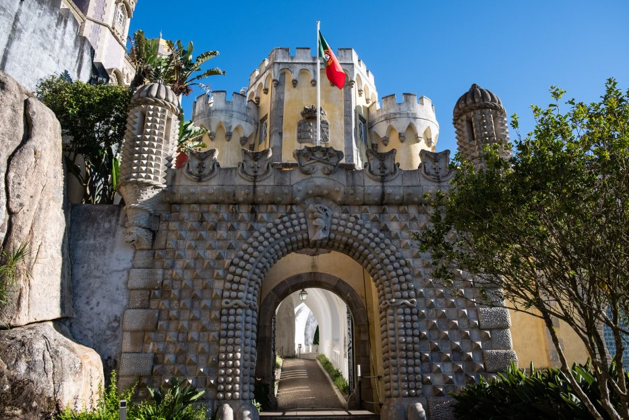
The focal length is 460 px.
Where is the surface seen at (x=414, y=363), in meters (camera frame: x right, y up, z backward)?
(2.09, -3.19, -9.52)

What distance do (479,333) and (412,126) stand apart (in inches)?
577

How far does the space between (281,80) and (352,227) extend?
13.9 metres

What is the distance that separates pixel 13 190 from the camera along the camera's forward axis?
8.56 metres

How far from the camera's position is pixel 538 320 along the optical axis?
39.3 feet

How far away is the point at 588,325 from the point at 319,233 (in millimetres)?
5653

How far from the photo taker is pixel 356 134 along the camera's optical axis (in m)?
22.2

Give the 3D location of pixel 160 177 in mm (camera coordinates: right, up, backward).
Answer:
(-3577, 757, -10609)

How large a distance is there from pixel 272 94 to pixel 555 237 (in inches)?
702

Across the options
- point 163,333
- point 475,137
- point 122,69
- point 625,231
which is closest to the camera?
point 625,231

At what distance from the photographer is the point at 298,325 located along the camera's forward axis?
3588 cm

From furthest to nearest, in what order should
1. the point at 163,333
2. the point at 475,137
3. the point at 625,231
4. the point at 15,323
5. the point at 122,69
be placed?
1. the point at 122,69
2. the point at 475,137
3. the point at 163,333
4. the point at 15,323
5. the point at 625,231

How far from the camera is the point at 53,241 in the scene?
9.18 m

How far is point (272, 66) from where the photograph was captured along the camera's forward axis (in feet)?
73.9

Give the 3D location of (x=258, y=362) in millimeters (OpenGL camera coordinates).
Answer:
(-1682, -4590, -13766)

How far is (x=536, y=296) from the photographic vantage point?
20.5ft

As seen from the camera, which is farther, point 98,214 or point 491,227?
point 98,214

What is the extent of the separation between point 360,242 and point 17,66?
34.8 feet

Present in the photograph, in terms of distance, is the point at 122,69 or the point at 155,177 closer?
the point at 155,177

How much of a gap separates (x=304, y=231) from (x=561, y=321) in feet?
25.3

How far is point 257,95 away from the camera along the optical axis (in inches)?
936

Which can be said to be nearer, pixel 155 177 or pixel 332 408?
pixel 155 177

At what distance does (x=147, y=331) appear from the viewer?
31.1 ft
